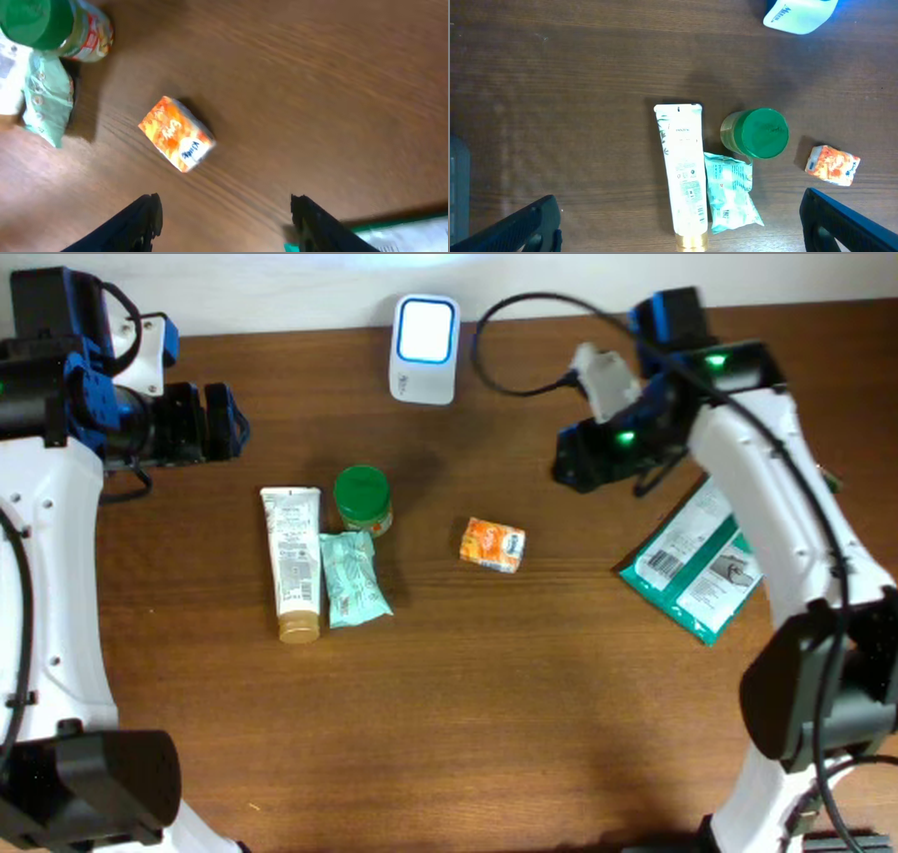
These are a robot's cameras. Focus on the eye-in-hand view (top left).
left/right shift for the small orange box at (177,134) - Left: 5 centimetres
